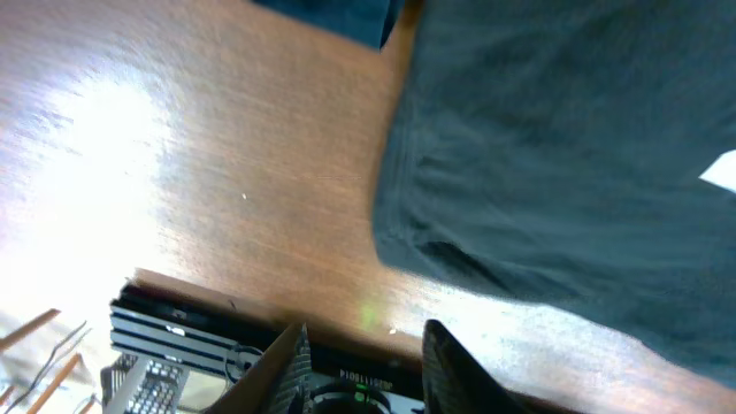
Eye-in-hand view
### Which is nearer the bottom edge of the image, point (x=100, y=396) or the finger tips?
Point (x=100, y=396) is closer to the bottom edge than the finger tips.

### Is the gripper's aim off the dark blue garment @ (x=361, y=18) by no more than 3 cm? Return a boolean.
False

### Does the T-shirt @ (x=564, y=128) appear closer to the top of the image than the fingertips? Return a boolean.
True.

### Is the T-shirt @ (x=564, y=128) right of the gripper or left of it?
Easy: right.

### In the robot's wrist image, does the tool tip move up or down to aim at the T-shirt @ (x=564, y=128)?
In the picture, up.

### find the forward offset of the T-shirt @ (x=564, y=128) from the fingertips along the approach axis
Looks like 12 cm.

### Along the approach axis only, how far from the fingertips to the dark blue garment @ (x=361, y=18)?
The dark blue garment @ (x=361, y=18): 10 cm.

